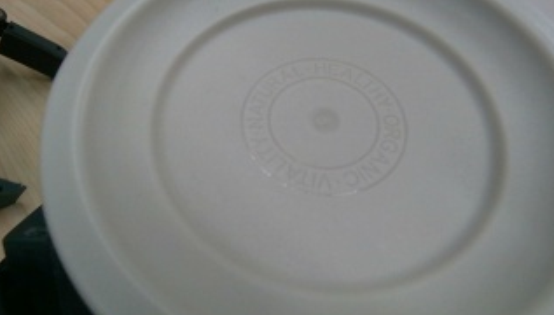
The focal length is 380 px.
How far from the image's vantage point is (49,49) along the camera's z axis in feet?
0.760

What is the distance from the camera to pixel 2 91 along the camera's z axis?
247 mm

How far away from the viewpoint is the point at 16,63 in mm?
261

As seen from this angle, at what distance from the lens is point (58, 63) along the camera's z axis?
0.780 ft

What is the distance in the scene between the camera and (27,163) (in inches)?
8.51

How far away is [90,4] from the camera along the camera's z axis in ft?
0.984

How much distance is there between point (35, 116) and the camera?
235mm

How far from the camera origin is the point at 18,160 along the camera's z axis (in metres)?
0.217

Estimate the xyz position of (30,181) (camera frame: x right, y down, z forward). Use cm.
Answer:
(-13.9, 1.3, 20.9)

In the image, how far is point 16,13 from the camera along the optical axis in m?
0.296
